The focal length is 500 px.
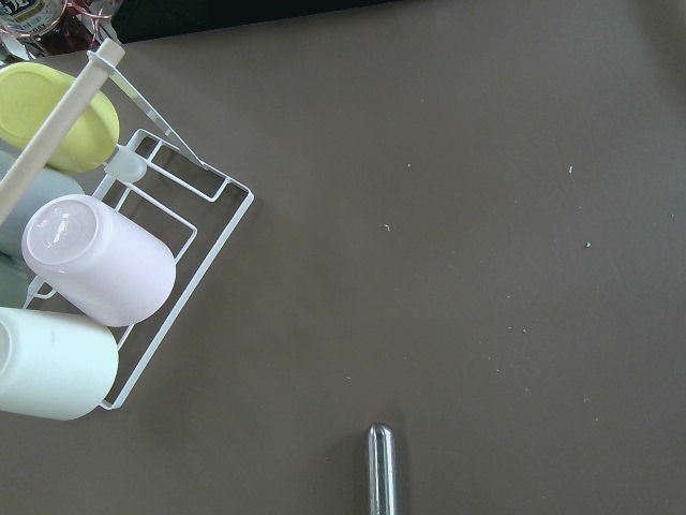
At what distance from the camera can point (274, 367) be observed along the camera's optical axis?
43.8 cm

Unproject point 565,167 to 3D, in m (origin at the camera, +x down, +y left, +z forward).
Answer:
(-0.085, -0.203, 0.457)

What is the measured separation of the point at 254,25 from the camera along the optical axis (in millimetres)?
510

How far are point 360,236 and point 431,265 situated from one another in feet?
0.227

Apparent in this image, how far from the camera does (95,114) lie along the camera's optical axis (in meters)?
0.370

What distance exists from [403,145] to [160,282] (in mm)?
254

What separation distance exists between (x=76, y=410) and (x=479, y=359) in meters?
0.311

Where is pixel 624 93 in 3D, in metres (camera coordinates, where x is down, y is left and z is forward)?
(-0.157, -0.264, 0.467)

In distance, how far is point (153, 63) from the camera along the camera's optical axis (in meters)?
0.509

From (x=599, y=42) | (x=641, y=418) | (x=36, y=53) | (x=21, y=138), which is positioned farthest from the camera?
(x=36, y=53)

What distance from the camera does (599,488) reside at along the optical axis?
0.400 m

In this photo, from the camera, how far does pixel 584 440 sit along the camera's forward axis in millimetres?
408

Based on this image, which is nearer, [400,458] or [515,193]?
[400,458]

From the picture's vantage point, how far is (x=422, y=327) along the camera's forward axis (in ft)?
1.431

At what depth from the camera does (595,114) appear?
0.465 metres

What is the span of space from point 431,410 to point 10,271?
0.348m

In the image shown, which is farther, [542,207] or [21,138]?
[542,207]

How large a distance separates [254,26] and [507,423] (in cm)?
44.9

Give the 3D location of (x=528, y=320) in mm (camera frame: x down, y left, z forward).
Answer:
(52, -160, 431)

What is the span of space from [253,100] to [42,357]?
0.304 meters

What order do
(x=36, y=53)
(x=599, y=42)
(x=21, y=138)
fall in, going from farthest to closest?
1. (x=36, y=53)
2. (x=599, y=42)
3. (x=21, y=138)

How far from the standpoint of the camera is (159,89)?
502mm
